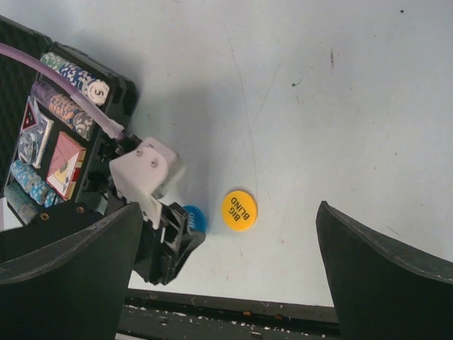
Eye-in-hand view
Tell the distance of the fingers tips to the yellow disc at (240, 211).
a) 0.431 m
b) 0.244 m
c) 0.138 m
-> b)
